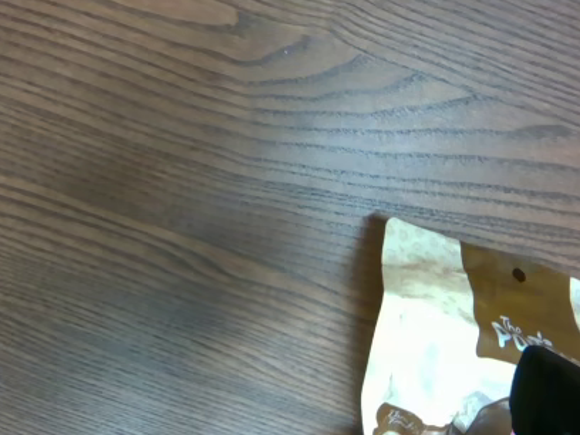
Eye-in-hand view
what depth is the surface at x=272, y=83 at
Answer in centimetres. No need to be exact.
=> 25 cm
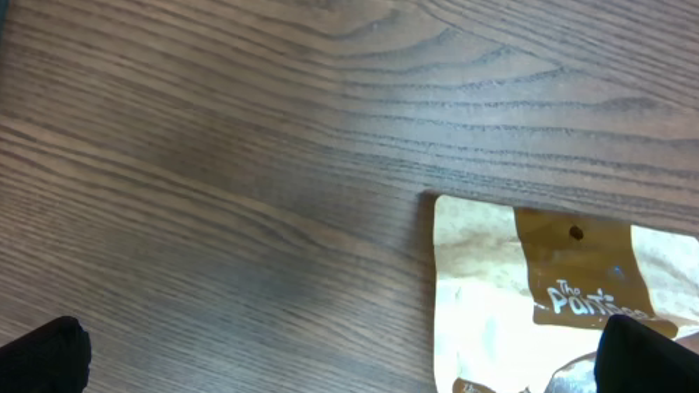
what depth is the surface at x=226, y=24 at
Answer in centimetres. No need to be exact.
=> 24 cm
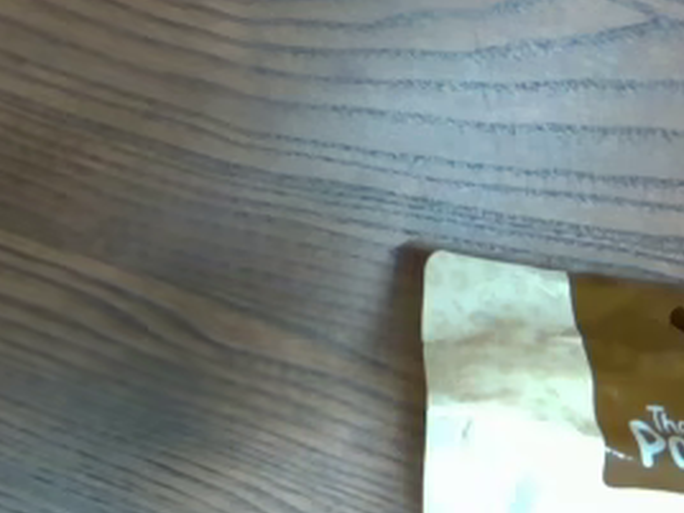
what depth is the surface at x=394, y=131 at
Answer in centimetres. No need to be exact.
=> 25 cm
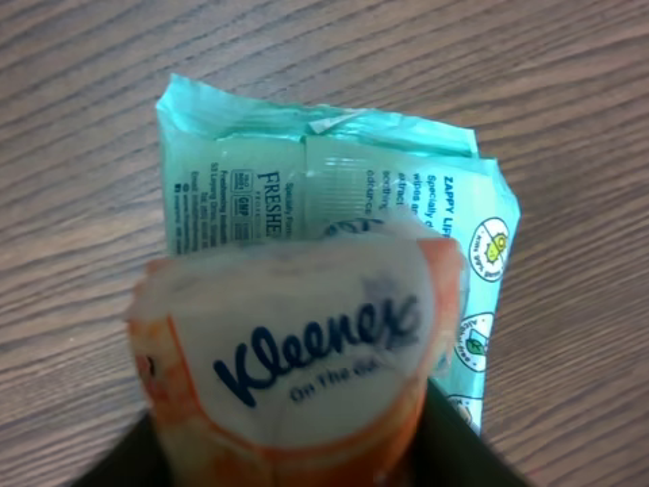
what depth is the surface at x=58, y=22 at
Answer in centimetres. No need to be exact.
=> 17 cm
